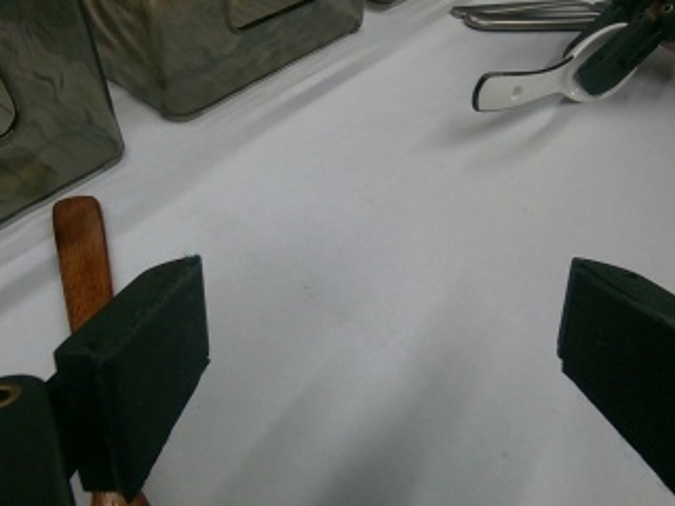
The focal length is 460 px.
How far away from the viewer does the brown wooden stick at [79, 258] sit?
0.153 m
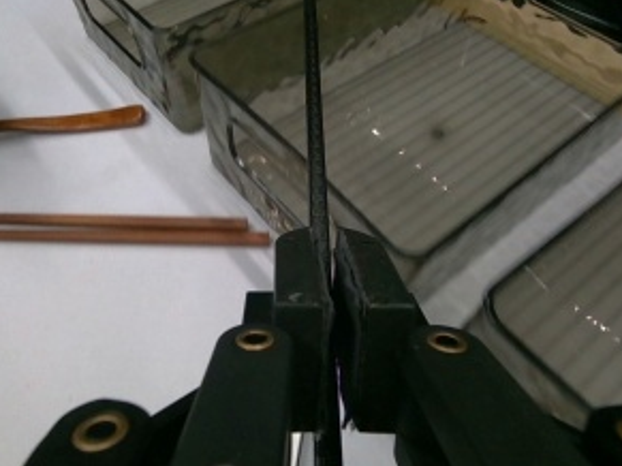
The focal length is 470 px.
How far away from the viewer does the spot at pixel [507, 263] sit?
0.253 m
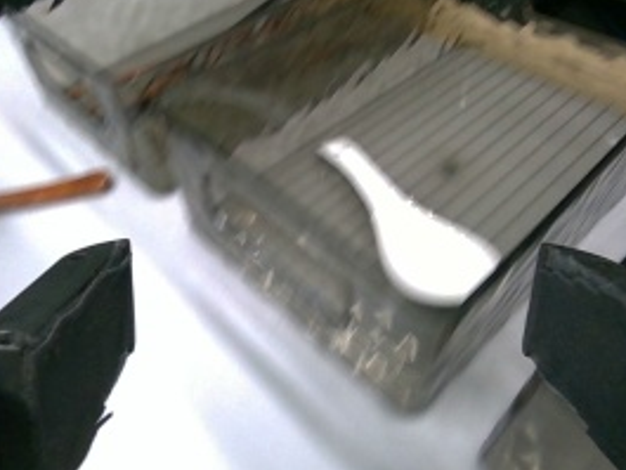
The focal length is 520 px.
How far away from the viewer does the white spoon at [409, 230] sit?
0.245 m
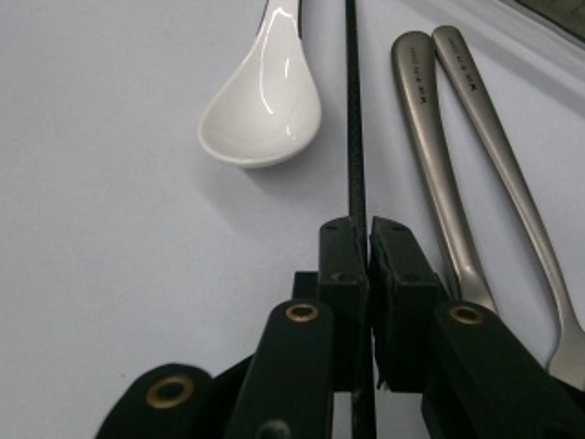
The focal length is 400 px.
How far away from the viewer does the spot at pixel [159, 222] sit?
0.145 m
